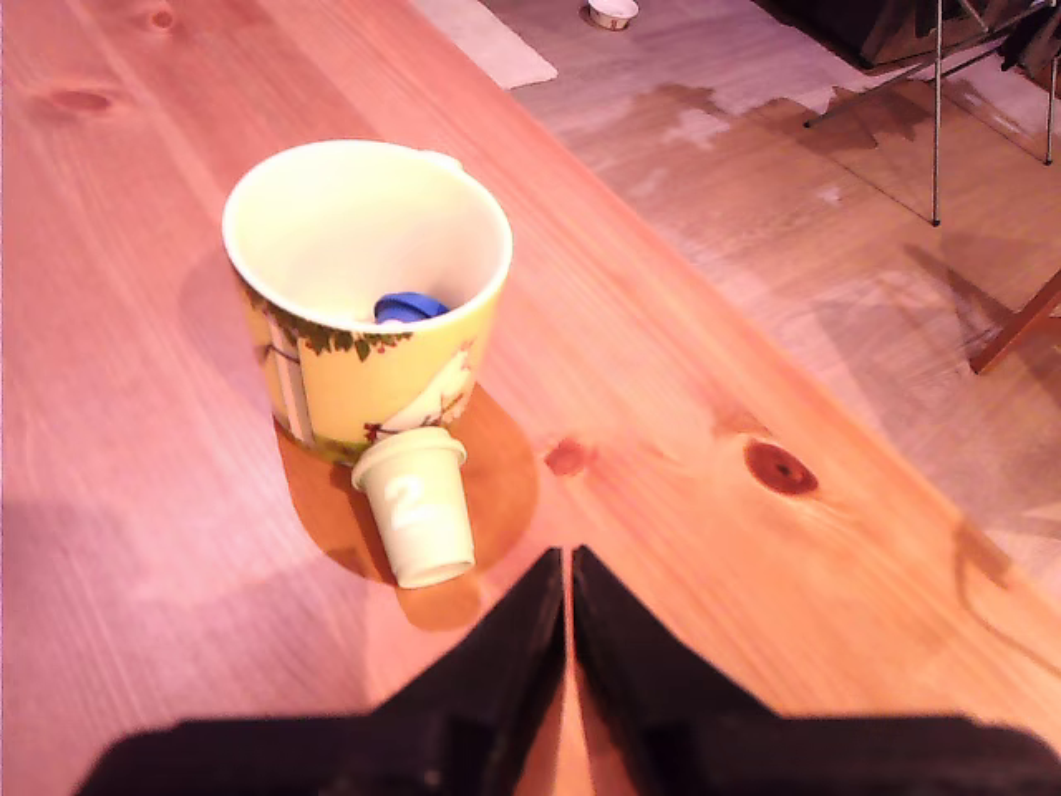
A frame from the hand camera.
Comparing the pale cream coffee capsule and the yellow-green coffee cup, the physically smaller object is the pale cream coffee capsule.
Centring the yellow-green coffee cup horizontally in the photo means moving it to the right.
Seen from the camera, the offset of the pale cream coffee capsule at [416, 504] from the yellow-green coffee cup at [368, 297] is 3 centimetres right, 7 centimetres down and 6 centimetres back.
